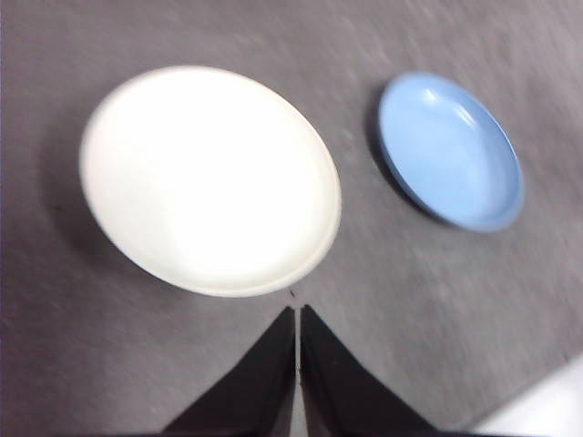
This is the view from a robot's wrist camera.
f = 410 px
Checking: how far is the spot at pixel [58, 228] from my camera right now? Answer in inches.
~11.1 in

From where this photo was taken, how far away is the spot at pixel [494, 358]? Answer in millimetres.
~402 mm

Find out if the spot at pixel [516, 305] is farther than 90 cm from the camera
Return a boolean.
False

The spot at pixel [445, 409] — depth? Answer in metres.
~0.357 m

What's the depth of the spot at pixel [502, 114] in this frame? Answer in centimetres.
~58.7 cm

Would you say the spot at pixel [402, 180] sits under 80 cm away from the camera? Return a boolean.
True

